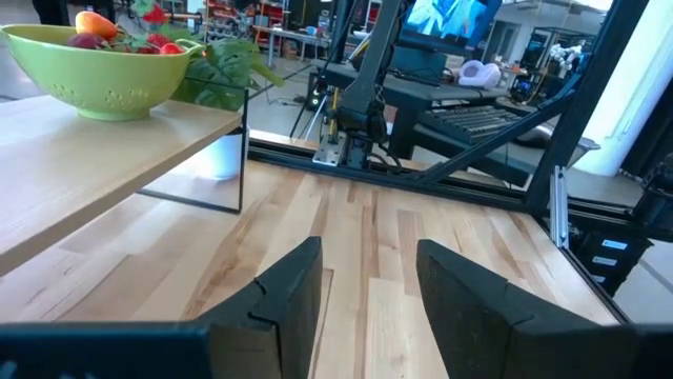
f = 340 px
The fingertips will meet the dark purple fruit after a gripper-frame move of 10.3 inches left, 3.3 inches up and 10.5 inches forward.
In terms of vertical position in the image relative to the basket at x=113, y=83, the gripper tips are further down.
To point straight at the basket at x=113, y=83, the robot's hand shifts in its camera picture up.
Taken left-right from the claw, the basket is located 8.2 inches left.
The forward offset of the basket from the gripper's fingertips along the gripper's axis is 8.4 inches.
